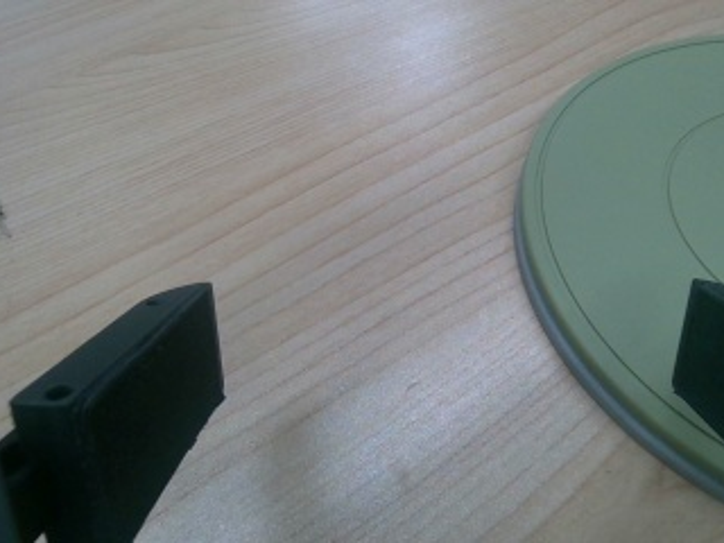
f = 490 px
What is the distance between the camera and the surface at <442, 385>?
1: 4.8 inches 2: 3.1 inches 3: 1.3 inches 4: 2.0 inches
Answer:
1
Need the closer of the surface at <476, 247> and the surface at <372, 446> to the camera.
1: the surface at <476, 247> 2: the surface at <372, 446>
Answer:
2
What is the depth value of the surface at <23, 326>?
1: 2.8 inches 2: 5.7 inches 3: 23.7 inches 4: 11.6 inches
Answer:
2
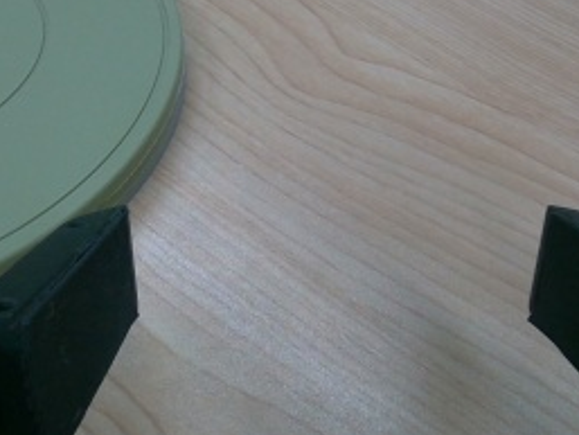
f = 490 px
What is the distance between the camera and the surface at <411, 50>?
1: 6.8 inches 2: 11.3 inches
Answer:
1
Need the closer of the surface at <291, 82> and the surface at <375, 300> to the camera.
1: the surface at <291, 82> 2: the surface at <375, 300>
Answer:
2
What is the depth value of the surface at <395, 86>?
1: 28.6 inches 2: 6.5 inches 3: 13.6 inches
Answer:
2
